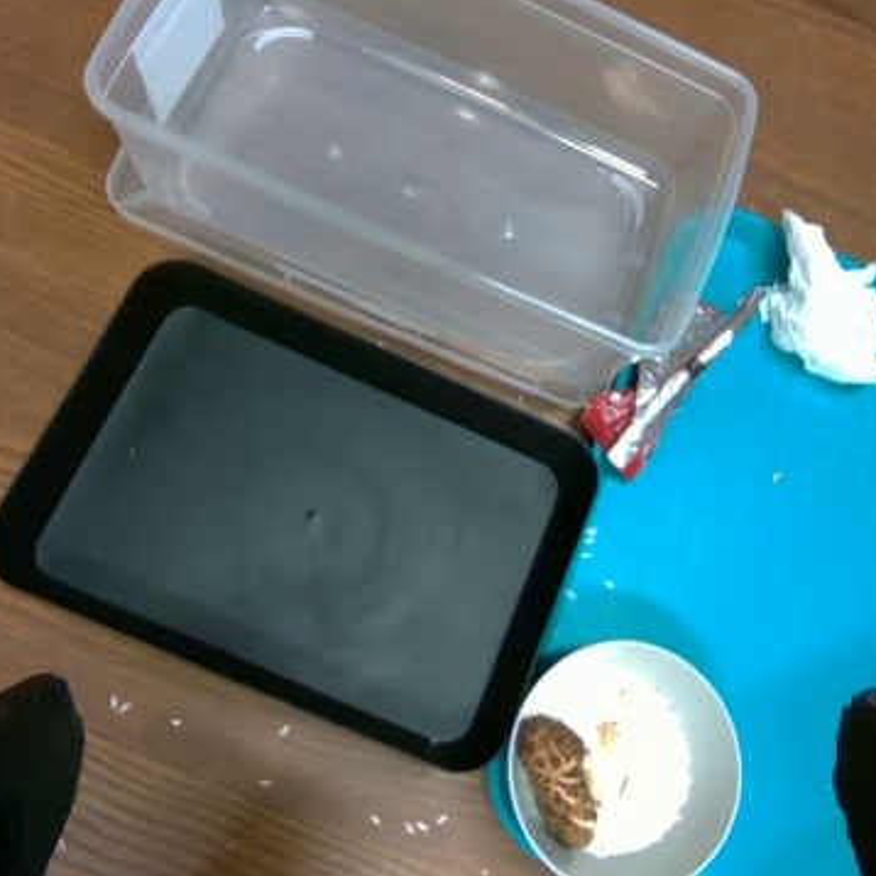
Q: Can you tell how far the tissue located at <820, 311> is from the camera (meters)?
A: It's roughly 0.487 meters from the lens.
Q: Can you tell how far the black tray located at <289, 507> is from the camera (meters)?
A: It's roughly 0.431 meters from the lens.
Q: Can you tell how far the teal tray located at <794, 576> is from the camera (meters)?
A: It's roughly 0.478 meters from the lens.
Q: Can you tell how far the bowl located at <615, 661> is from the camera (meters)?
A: It's roughly 0.437 meters from the lens.
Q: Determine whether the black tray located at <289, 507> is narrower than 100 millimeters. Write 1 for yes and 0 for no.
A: 0
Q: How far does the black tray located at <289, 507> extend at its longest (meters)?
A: close to 0.284 meters
